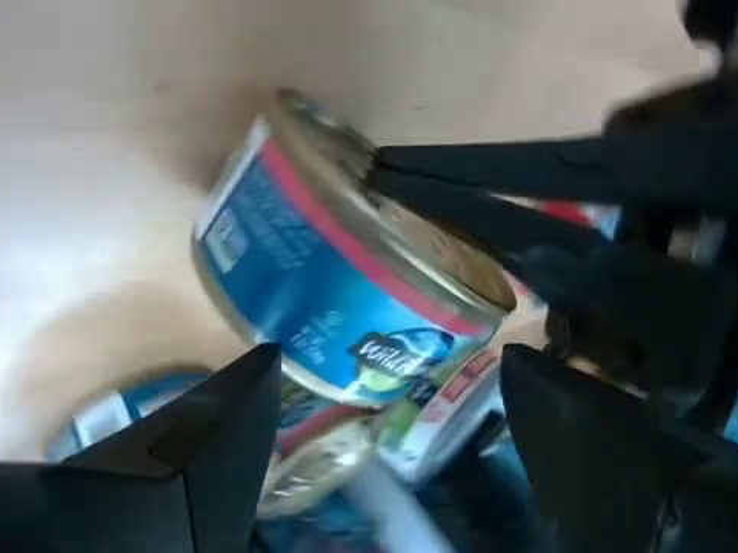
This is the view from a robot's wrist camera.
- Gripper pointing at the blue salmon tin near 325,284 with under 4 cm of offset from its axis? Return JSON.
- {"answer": true}
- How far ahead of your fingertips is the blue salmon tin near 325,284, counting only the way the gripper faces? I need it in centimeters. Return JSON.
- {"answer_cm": 0.5}
